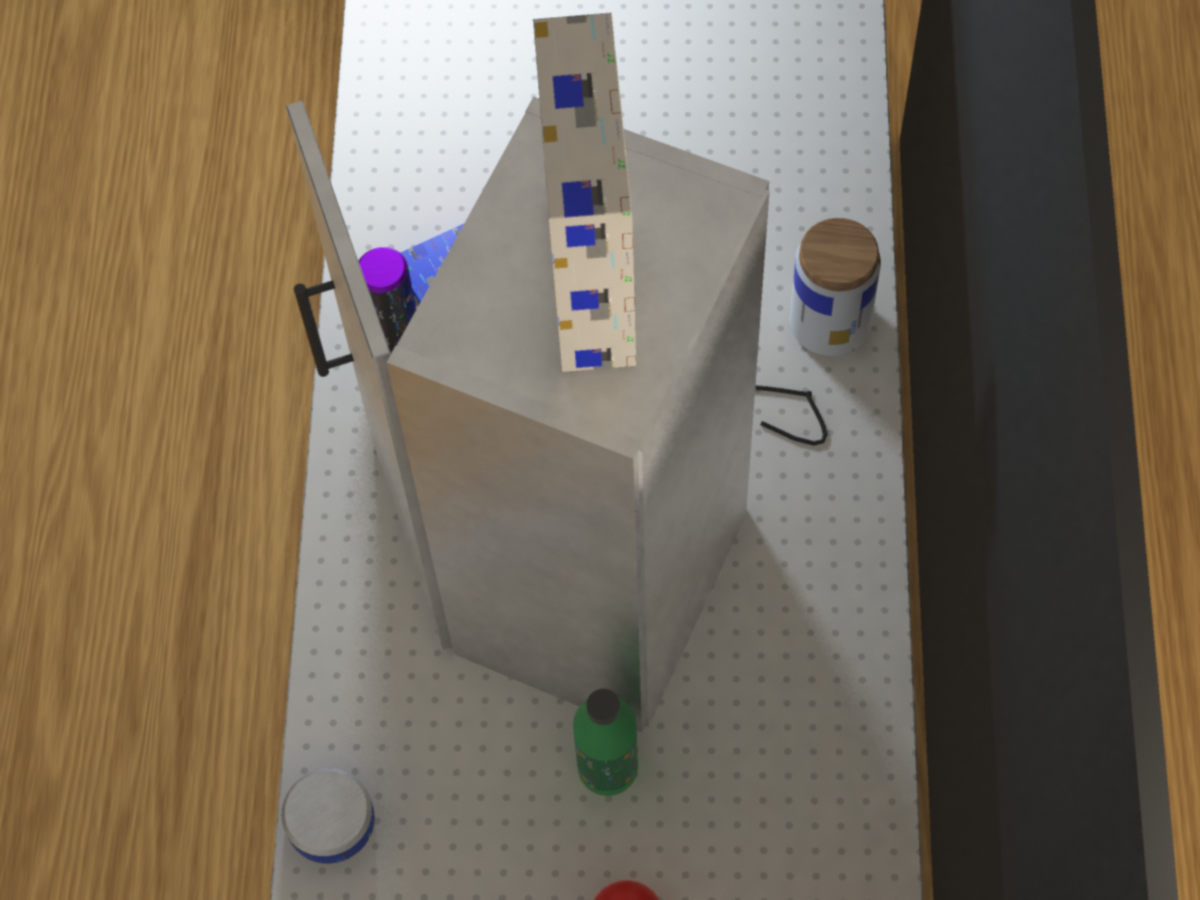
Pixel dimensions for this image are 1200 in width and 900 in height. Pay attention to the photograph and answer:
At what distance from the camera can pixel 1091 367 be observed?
175.9cm

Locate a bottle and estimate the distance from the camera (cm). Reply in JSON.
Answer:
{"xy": [606, 743], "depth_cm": 207.5}

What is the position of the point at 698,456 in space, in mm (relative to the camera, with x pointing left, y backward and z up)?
(-82, -1919, -5)

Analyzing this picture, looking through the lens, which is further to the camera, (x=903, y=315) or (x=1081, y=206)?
(x=903, y=315)

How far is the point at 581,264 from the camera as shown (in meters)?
1.575

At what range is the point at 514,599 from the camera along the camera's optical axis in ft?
6.722

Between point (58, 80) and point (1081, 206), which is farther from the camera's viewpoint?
point (58, 80)

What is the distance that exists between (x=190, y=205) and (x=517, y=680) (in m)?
1.279

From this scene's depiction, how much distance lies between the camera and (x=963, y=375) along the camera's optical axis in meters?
2.540

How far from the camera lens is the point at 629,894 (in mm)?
2087

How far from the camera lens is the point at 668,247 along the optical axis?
1757 millimetres

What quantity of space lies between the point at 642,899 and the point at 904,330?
1.268 metres

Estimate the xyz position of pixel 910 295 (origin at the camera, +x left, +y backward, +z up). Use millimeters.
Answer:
(-420, -3120, 209)

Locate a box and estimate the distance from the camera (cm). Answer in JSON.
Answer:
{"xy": [587, 190], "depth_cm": 152.8}

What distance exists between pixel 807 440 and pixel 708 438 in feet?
1.417

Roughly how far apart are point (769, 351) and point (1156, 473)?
2.845 ft

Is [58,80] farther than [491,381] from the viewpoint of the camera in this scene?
Yes

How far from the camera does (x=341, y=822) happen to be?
2.152 meters

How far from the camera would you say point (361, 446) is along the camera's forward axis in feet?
7.756
